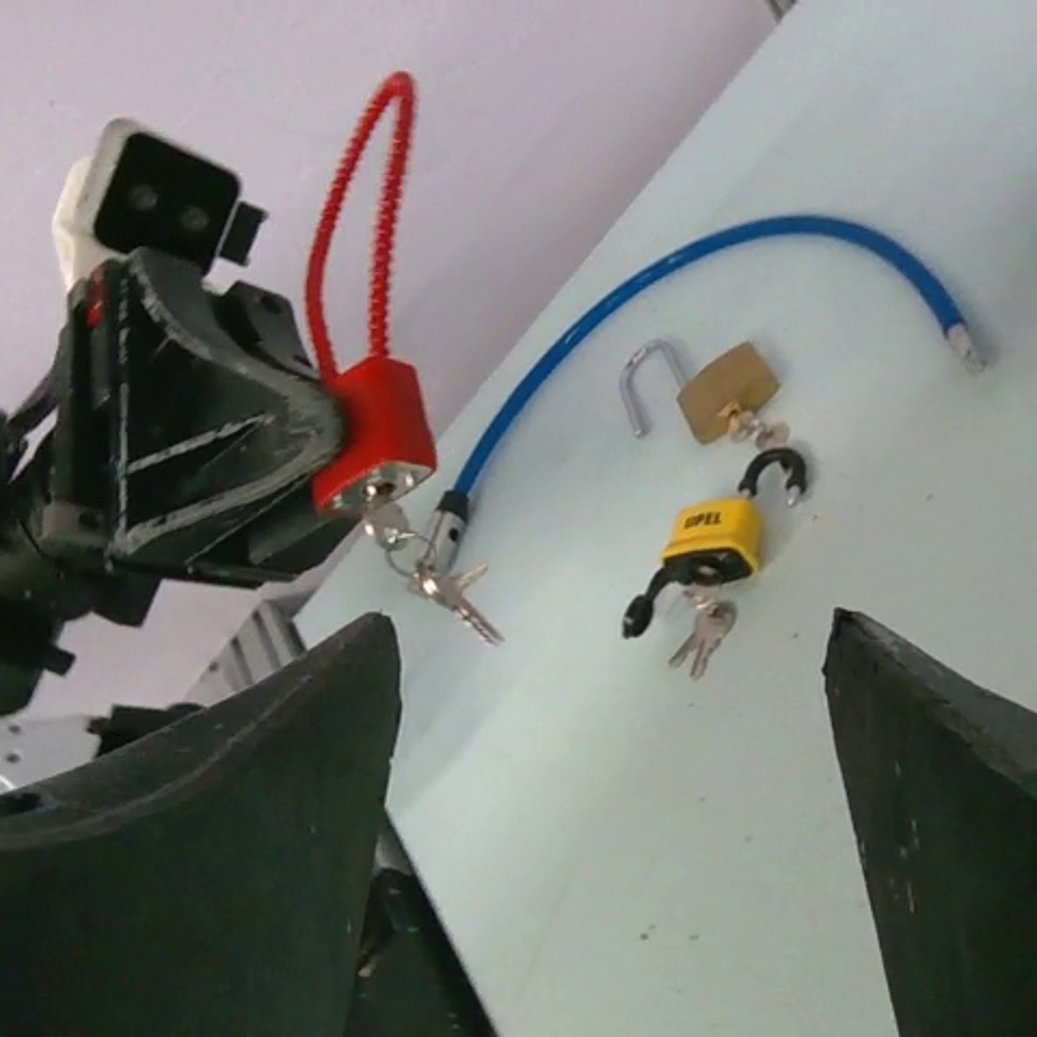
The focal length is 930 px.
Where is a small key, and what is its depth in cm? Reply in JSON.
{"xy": [714, 621], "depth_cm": 47.0}
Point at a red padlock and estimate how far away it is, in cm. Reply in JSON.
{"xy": [383, 463], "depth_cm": 22.9}
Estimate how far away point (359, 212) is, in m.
0.746
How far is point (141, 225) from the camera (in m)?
0.311
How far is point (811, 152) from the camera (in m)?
0.653
